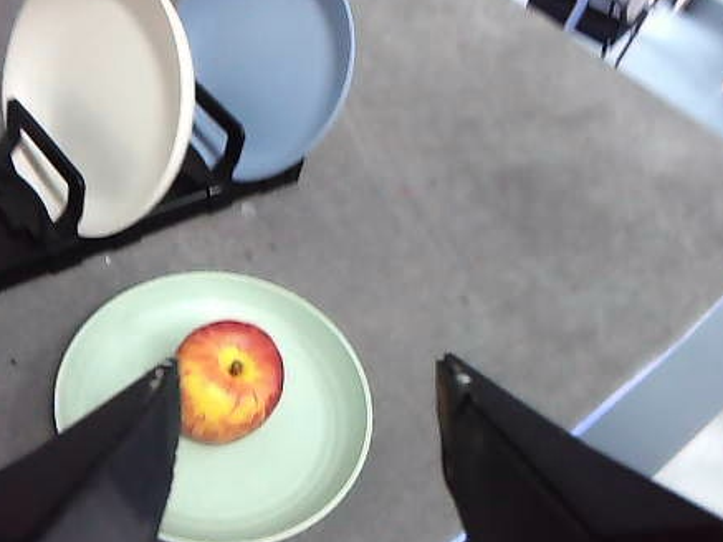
What's the distance from my viewpoint to the surface at (574, 85)? Round it. 0.94 m
How far is the surface at (574, 85) to the surface at (498, 90)? Round it. 0.12 m
The surface at (326, 273) is how far from the camera? Round it. 0.61 m
Is the surface at (292, 194) in front of the surface at (358, 443), as seen from the camera? (yes/no) no
In this picture, how far from the camera is the surface at (498, 90)? Round it. 0.88 m
